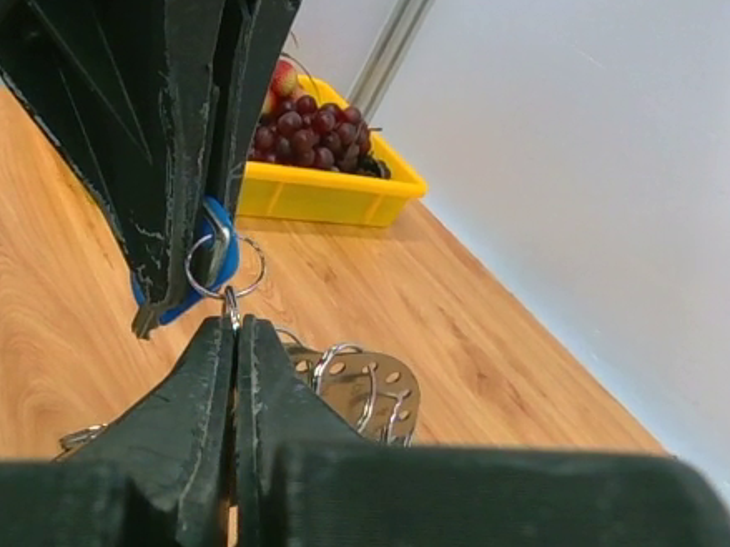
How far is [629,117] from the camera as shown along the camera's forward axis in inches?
29.77

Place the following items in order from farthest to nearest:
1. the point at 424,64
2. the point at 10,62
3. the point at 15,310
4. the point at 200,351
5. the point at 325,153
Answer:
the point at 424,64, the point at 325,153, the point at 15,310, the point at 10,62, the point at 200,351

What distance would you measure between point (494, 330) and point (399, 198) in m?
0.16

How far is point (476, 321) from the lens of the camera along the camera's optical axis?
0.73m

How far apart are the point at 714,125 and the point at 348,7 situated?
0.44 m

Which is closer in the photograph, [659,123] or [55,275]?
[55,275]

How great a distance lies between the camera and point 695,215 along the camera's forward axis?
715 mm

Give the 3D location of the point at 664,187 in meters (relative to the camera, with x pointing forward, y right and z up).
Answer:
(0.733, 0.278, 0.083)

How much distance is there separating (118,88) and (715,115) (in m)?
0.67

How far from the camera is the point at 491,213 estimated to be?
87.1 centimetres

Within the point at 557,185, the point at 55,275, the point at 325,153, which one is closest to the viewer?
the point at 55,275

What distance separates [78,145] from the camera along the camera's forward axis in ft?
0.54

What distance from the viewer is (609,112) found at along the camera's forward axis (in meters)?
0.77

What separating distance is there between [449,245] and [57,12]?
71.7 centimetres

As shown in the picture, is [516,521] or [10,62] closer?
[516,521]

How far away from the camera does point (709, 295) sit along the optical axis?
706 millimetres

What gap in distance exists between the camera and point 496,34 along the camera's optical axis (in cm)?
86.3

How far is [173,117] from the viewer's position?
5.58 inches

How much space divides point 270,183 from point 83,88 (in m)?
0.49

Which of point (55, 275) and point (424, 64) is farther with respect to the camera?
point (424, 64)

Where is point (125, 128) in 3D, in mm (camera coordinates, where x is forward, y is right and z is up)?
(154, -54, 33)

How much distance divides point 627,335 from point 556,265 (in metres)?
0.10

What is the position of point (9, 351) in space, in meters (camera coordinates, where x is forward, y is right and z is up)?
(0.409, -0.218, -0.049)
